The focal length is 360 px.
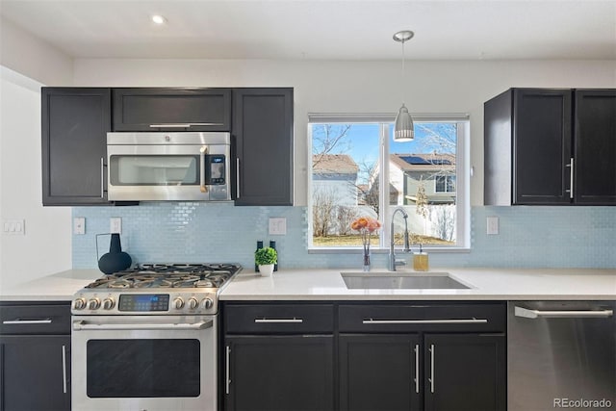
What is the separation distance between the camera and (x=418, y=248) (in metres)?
2.61

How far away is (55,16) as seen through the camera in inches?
79.0

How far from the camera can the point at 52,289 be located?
6.51 feet

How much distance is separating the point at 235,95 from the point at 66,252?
5.59 feet

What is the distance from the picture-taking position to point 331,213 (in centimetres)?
271

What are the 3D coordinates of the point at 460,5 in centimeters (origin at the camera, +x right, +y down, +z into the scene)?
(81, -106, 189)

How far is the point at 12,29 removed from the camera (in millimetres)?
2064

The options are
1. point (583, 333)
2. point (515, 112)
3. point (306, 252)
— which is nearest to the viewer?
point (583, 333)

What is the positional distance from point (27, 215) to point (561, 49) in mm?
3979

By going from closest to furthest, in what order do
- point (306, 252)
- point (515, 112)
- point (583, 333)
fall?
1. point (583, 333)
2. point (515, 112)
3. point (306, 252)

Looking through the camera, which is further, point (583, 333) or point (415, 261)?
point (415, 261)

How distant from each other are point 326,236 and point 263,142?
882 millimetres

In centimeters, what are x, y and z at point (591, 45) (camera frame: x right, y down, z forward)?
(187, -106, 235)

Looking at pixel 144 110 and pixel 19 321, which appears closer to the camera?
pixel 19 321

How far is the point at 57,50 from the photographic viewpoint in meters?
2.41

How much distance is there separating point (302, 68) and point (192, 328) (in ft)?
6.15

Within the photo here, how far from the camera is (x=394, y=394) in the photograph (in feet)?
6.14

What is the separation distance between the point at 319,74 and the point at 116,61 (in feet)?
4.81

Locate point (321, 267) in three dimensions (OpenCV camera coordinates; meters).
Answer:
(0.10, 0.45, 2.60)

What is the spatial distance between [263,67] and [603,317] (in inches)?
100

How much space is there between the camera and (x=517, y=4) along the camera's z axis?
1.88m

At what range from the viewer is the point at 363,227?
238cm
